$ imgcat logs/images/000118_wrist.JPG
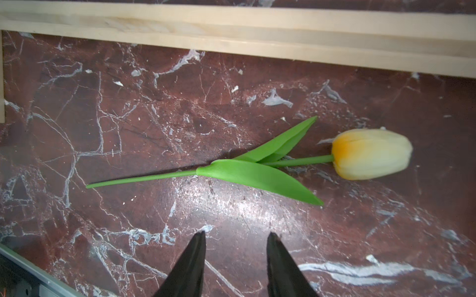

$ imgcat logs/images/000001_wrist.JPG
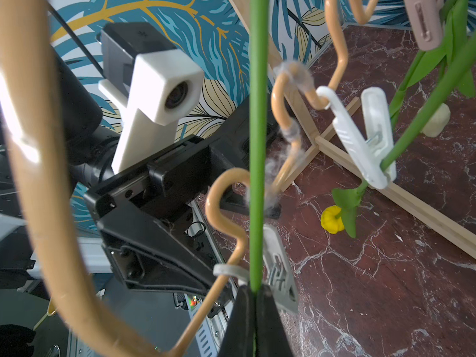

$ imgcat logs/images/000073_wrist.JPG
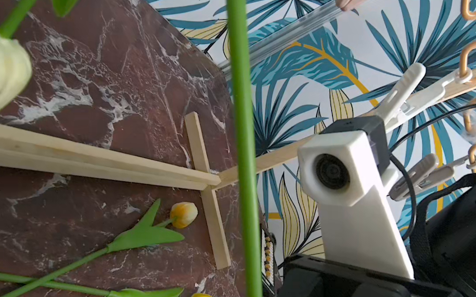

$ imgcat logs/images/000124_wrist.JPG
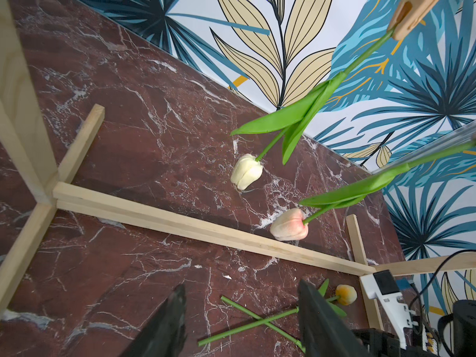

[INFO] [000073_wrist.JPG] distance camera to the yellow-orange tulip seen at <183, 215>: 42.7 cm
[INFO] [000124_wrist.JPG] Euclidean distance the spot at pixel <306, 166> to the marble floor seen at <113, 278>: 48.2 cm
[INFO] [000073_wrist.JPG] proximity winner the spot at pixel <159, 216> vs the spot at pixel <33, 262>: the spot at pixel <33, 262>
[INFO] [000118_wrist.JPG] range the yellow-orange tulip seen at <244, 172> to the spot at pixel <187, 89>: 9.9 cm
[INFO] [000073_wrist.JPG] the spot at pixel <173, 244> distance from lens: 42.8 cm
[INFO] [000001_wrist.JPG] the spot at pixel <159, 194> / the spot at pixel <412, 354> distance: 38.8 cm
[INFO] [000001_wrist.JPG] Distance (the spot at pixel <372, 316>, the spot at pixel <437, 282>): 10.5 cm
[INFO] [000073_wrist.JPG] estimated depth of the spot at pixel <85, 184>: 33.4 cm
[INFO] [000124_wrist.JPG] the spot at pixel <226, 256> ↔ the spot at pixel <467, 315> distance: 30.1 cm
